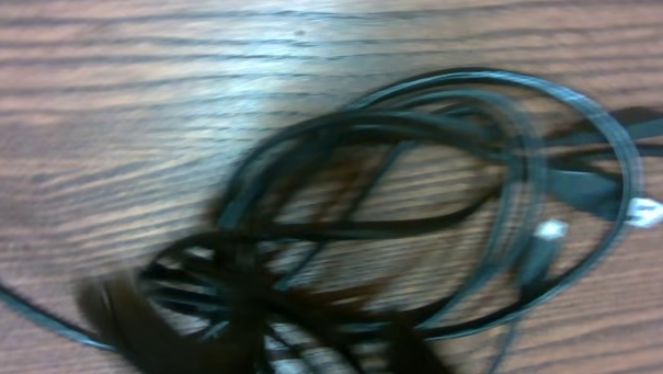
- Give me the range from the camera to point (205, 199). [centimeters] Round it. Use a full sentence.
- From the viewpoint of this photo, point (205, 199) is 13 cm away.
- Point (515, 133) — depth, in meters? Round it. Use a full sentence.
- The z-distance from the camera to point (515, 133) is 0.14 m.
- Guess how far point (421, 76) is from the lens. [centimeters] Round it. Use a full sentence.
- Point (421, 76) has a depth from the camera of 13 cm.
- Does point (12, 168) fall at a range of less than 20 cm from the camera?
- Yes.
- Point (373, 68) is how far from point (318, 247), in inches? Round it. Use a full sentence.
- The distance separating point (318, 247) and point (373, 68) is roughly 3 in.
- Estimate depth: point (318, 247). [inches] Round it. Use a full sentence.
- The camera sees point (318, 247) at a depth of 5 in.
